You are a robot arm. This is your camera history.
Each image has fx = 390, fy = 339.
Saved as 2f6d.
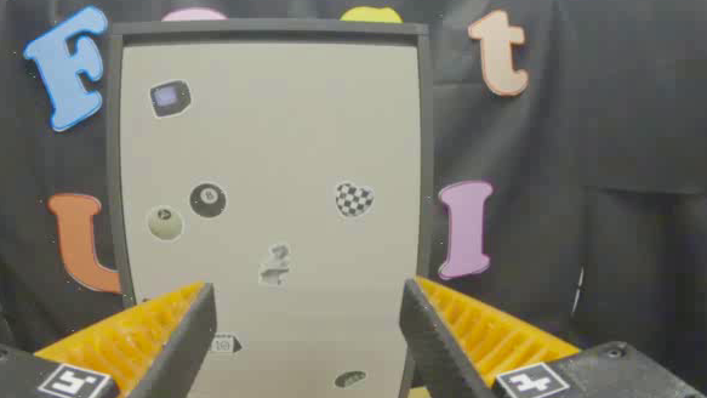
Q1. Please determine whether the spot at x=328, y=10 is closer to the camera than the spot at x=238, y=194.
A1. no

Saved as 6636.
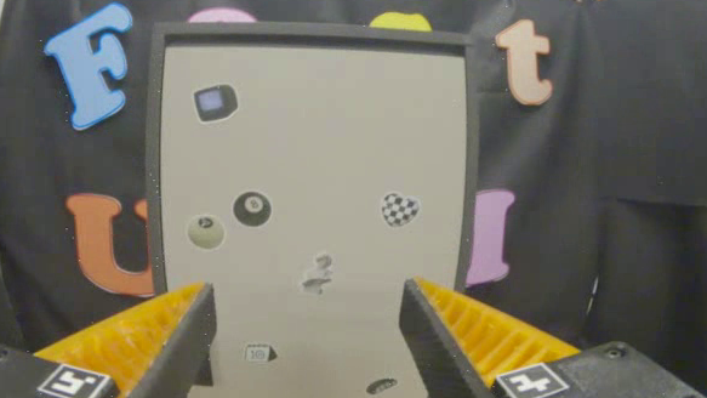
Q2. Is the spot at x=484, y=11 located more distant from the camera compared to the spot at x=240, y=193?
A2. yes

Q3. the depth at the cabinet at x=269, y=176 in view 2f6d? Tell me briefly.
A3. I'd estimate 17.4 inches.

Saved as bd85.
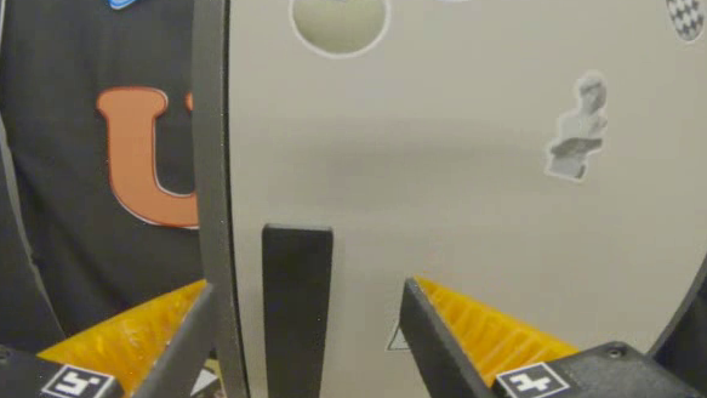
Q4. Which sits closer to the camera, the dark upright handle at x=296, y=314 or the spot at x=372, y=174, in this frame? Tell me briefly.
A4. The spot at x=372, y=174, by the look of it.

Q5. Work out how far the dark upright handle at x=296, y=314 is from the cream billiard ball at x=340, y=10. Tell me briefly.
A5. It's about 8.1 inches.

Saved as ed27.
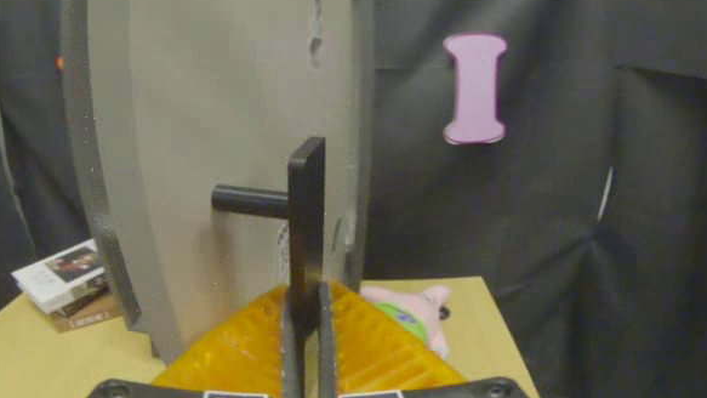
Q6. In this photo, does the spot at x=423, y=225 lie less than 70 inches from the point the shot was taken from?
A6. yes

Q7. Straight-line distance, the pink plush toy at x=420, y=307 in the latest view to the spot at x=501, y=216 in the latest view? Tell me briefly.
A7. It comes to 16.8 inches.

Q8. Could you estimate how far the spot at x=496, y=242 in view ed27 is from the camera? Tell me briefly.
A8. Estimated at 43.1 inches.

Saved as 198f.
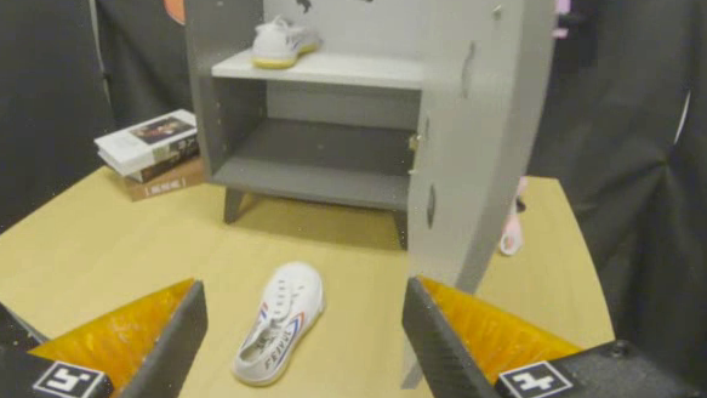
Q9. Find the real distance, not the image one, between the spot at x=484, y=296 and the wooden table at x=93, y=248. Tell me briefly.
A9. Best guess: 27.3 inches.

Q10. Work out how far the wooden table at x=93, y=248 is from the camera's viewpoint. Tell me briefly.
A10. Roughly 23.9 inches from the viewpoint.

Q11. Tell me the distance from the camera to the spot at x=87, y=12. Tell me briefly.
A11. About 33.1 inches from the camera.

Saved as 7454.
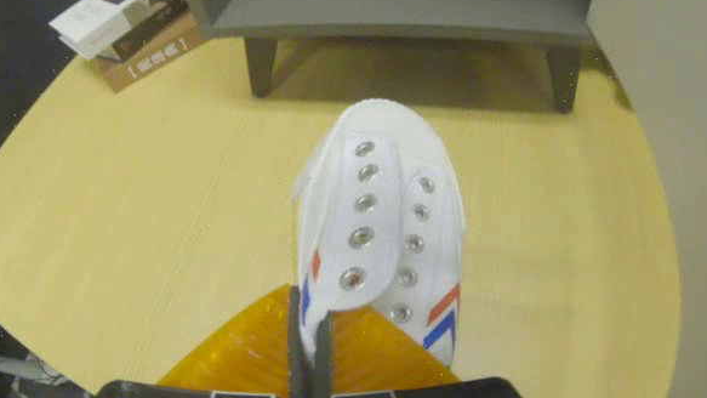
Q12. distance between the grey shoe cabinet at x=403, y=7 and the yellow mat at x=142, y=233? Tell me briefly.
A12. They're about 13.0 inches apart.

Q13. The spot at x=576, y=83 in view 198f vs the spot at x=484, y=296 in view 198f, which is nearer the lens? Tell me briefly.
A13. Closer: the spot at x=484, y=296 in view 198f

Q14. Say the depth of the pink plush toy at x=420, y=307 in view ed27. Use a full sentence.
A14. The camera is 31.2 inches from the pink plush toy at x=420, y=307 in view ed27.

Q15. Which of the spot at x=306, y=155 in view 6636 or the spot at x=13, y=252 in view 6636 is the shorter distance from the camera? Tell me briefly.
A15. The closer one is the spot at x=306, y=155 in view 6636.

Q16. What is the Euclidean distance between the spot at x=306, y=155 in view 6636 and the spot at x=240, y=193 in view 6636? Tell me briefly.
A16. About 3.5 inches, straight-line.

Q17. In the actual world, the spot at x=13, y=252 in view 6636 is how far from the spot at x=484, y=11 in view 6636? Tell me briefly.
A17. That's roughly 65.0 inches.

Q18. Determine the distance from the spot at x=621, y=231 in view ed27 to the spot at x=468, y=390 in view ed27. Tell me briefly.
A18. roughly 43.5 inches

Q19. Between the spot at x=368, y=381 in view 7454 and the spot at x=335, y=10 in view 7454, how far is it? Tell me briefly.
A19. 12.3 inches or so.

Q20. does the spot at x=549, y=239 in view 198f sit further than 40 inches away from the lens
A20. no

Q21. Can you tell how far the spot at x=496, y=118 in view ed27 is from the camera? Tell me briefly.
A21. Looks like 36.3 inches.

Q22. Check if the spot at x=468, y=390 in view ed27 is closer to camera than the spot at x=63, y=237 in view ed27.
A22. yes

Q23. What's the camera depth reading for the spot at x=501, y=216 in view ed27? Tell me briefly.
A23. 41.6 inches.

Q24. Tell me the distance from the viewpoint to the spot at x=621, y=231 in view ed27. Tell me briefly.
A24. 35.5 inches, roughly.

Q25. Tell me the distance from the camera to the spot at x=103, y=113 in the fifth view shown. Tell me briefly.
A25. It's roughly 41.3 inches from the lens.

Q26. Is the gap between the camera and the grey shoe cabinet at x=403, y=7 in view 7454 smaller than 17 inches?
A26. yes

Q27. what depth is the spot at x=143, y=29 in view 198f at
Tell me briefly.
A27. The spot at x=143, y=29 in view 198f sits about 36.1 inches away.

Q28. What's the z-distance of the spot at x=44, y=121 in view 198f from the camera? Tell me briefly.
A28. About 33.9 inches from the camera.

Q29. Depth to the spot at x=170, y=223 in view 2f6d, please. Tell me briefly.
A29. That's 17.0 inches.

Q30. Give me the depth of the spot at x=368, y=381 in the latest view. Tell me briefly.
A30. 3.8 inches.

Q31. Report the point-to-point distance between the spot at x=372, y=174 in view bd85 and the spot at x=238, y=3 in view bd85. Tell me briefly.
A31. I get 4.9 inches.

